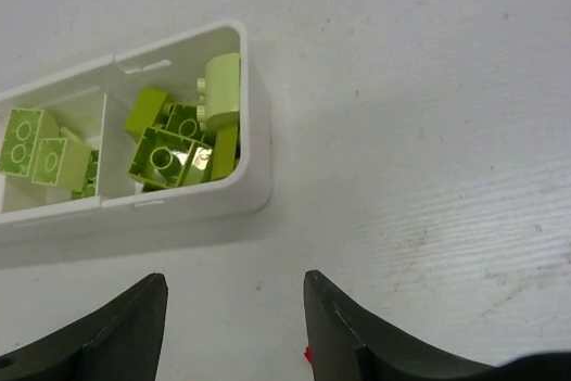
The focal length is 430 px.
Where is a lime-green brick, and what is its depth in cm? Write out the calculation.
Location: (28, 125)
Edge pixels: (20, 176), (37, 109)
Size in pixels = √((37 - 20)² + (176 - 109)²) = 69 px
True size ≈ 4.7 cm
Depth = focal length × true size / size in pixels = 430 × 4.7 / 69 = 29.3 cm
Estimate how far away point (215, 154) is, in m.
0.235
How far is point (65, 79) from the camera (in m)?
0.274
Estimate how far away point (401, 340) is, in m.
0.085
